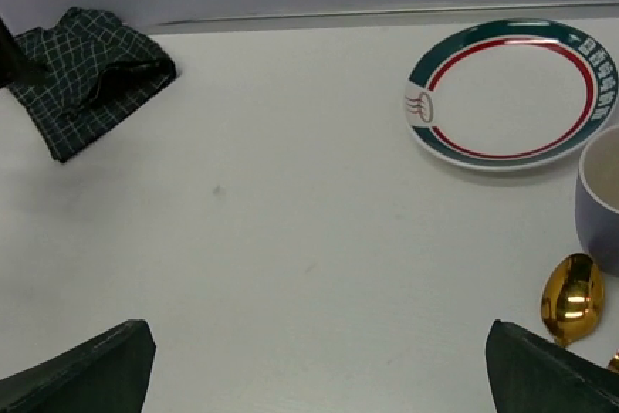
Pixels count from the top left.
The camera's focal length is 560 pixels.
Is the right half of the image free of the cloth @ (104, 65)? Yes.
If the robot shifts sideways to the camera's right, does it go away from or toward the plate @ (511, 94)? Toward.
